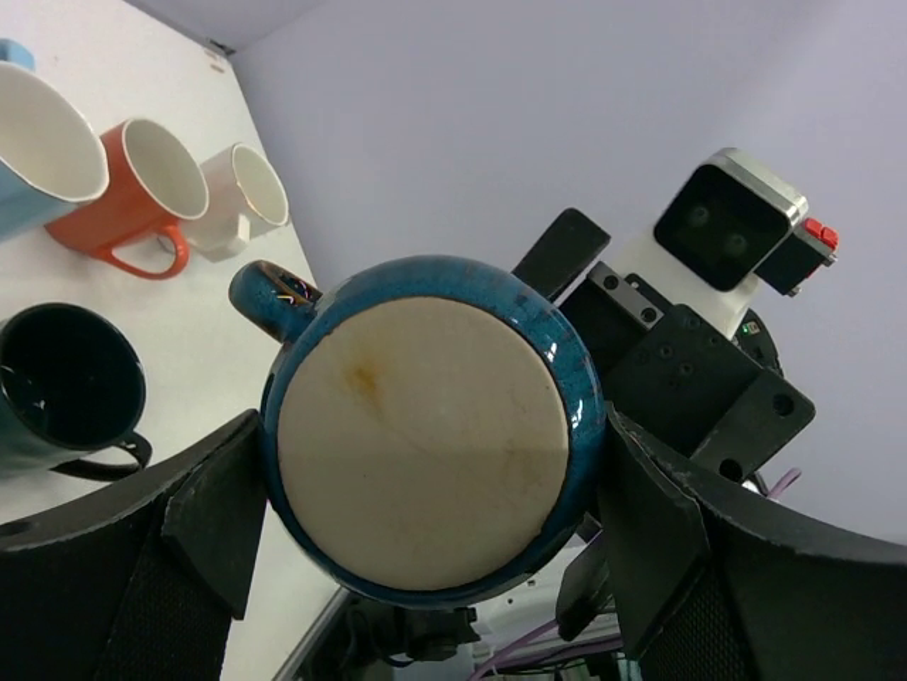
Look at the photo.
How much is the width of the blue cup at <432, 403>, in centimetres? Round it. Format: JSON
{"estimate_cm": 7}
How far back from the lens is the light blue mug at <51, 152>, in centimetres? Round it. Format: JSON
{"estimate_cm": 34}
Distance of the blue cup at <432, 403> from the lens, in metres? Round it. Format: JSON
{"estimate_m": 0.12}
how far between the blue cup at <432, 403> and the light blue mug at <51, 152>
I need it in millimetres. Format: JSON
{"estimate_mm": 360}
